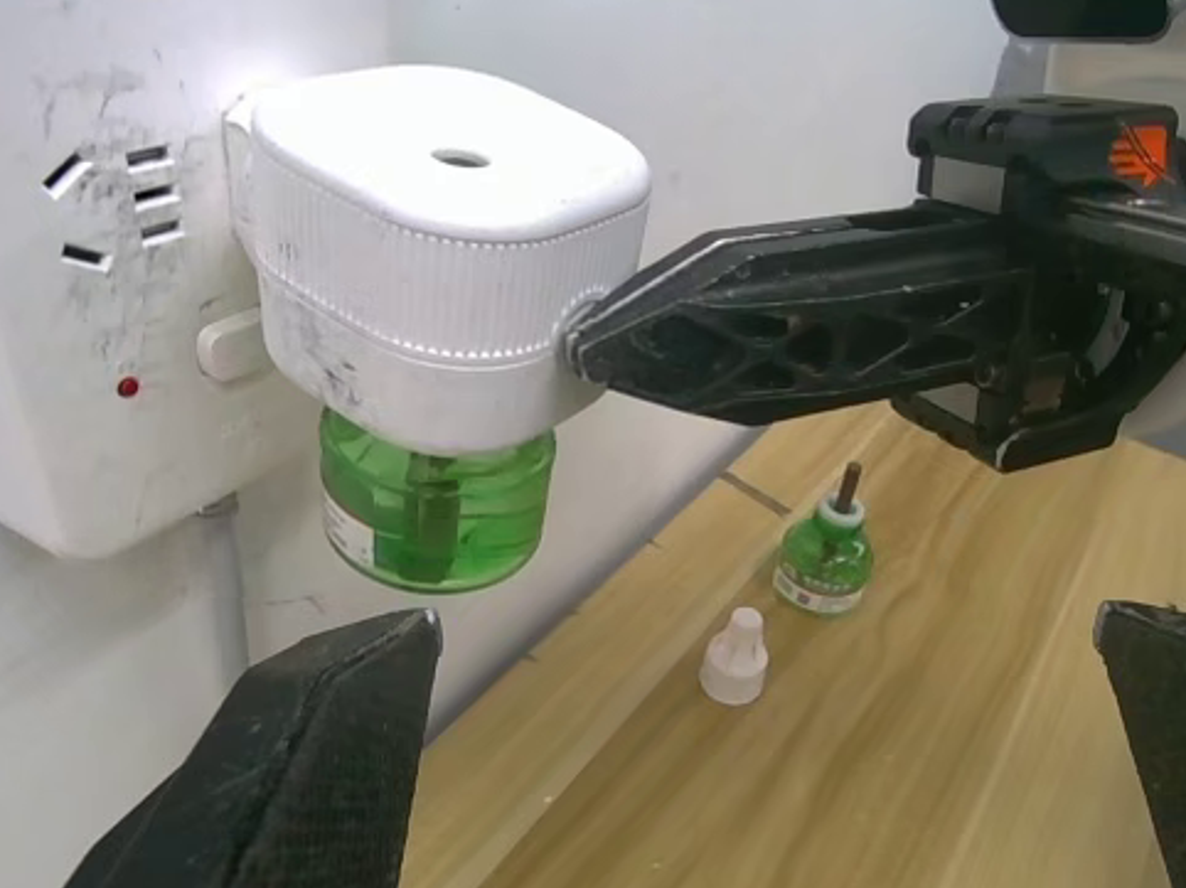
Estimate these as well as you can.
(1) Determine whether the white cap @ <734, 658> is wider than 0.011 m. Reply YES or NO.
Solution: YES
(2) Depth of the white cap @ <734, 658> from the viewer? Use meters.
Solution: 0.400 m
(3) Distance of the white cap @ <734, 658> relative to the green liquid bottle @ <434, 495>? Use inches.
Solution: 9.7 in
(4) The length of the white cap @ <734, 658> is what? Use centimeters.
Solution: 4.2 cm
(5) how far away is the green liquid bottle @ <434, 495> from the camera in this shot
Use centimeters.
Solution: 16.9 cm
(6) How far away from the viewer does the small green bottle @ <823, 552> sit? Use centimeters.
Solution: 44.8 cm
